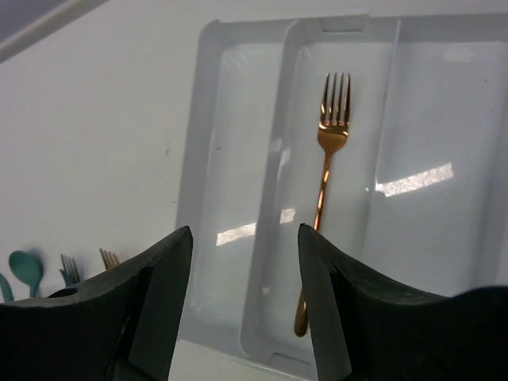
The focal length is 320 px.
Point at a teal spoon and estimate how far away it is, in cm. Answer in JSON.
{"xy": [25, 265], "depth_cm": 37.6}
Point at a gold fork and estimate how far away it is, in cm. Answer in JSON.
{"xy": [334, 127], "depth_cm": 25.2}
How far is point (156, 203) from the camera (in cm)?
32.1
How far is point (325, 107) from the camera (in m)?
0.26
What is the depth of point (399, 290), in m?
0.07
